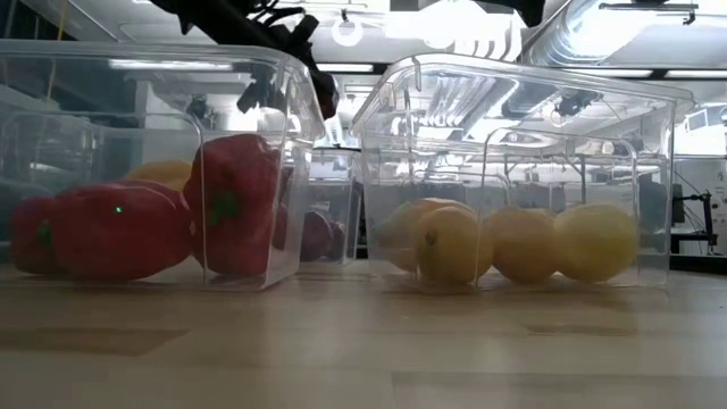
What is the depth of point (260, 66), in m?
0.534
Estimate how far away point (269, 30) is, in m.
0.547
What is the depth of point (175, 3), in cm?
50.2
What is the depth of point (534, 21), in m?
0.514
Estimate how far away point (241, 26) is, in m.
0.509
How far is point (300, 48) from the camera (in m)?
0.504
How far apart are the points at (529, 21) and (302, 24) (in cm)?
31.2
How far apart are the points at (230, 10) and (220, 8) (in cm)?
1.2
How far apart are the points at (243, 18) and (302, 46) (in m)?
0.095
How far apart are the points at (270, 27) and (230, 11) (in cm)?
6.6
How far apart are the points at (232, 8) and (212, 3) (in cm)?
2.5
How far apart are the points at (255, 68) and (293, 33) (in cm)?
8.4
